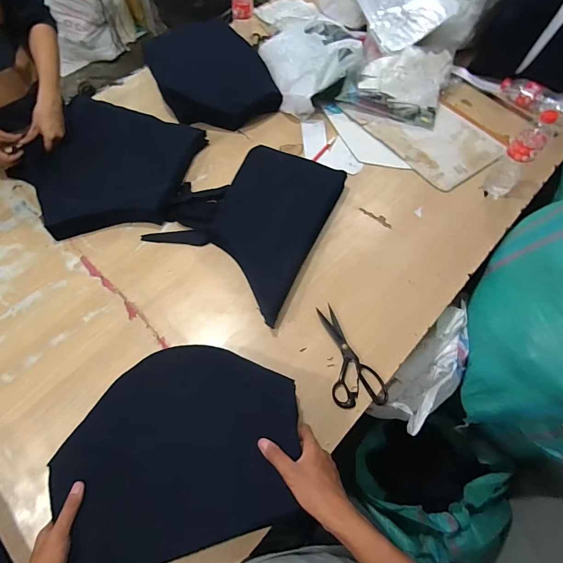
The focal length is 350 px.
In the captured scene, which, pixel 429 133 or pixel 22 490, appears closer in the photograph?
pixel 22 490

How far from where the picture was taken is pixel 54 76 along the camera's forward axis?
853 mm

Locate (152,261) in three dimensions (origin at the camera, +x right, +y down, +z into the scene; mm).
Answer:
(-311, -49, 811)

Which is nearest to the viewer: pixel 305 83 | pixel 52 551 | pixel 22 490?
pixel 52 551

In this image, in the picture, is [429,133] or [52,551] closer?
[52,551]

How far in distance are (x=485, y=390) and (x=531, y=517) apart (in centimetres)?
49.9

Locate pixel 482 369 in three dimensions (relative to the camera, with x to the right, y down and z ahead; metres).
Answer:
(0.457, 0.201, 0.842)

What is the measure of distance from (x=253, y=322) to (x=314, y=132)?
624mm

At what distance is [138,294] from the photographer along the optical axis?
76.7 centimetres

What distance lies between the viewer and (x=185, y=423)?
58.0 centimetres

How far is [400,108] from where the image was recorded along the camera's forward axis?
1034 millimetres

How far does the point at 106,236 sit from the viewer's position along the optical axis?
2.737 feet

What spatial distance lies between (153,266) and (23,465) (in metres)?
0.45

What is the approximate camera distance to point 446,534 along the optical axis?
0.77m

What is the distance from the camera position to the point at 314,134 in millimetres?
1037

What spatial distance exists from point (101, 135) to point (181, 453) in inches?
35.14

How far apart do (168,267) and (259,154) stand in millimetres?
378

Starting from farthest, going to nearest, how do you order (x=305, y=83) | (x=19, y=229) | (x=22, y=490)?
1. (x=305, y=83)
2. (x=19, y=229)
3. (x=22, y=490)

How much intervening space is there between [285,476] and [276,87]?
1.02 m

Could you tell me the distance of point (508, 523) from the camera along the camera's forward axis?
41.52 inches

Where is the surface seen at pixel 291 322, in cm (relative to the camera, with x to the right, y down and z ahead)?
(1.8, 8.8, 76.1)

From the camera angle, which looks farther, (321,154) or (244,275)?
(321,154)

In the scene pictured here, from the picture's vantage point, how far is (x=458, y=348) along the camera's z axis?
0.87m
